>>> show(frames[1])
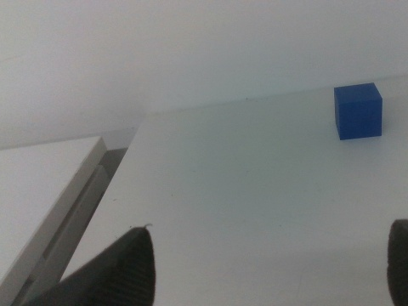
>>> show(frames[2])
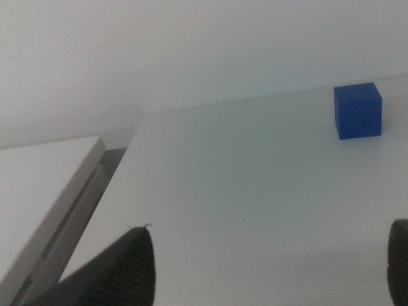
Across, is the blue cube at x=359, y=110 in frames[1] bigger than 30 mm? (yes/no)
Yes.
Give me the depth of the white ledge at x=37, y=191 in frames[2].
483 mm.
